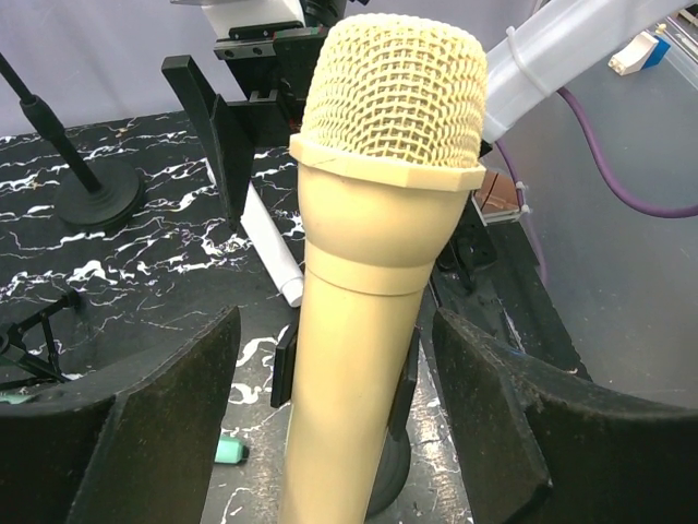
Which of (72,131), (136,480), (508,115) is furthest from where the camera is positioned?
(72,131)

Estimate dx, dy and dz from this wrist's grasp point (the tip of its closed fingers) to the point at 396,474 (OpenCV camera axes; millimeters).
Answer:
(51, 167, 228)

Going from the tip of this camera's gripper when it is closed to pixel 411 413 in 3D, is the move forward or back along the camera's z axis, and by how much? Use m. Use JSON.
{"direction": "forward", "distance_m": 0.256}

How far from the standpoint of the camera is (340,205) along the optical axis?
0.315 ft

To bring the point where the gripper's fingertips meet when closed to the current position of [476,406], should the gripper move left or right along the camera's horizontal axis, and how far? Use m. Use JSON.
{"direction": "right", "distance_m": 0.034}

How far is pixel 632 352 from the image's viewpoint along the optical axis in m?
0.433

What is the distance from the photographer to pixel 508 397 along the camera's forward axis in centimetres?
8.2

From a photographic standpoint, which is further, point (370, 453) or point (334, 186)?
point (370, 453)

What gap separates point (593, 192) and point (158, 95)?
0.619m

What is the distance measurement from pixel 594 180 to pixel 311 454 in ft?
1.868

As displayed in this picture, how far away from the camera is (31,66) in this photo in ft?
1.833

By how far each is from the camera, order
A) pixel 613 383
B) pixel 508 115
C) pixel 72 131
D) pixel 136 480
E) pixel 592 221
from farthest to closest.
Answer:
pixel 72 131 → pixel 592 221 → pixel 613 383 → pixel 508 115 → pixel 136 480

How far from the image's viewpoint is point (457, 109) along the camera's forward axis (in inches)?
3.68

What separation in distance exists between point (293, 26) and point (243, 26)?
3.1 centimetres

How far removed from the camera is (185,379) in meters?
0.095

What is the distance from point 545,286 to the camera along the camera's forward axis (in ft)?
1.554

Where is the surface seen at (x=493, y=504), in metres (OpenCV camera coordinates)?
(0.033, 0.051, 0.090)

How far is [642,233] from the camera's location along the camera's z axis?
0.508 meters

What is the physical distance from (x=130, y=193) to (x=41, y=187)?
135mm

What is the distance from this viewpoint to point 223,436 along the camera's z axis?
384mm

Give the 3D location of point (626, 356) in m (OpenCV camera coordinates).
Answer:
(0.291, 0.093, 0.431)

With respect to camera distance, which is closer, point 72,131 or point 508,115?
point 508,115

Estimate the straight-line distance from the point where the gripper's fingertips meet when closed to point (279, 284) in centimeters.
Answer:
31.2

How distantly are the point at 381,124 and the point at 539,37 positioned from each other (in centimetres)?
32.8

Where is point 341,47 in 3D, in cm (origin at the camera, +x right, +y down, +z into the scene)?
(0.0, -4.9, 9.5)

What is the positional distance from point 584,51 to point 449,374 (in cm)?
33.6

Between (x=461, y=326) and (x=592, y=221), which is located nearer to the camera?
(x=461, y=326)
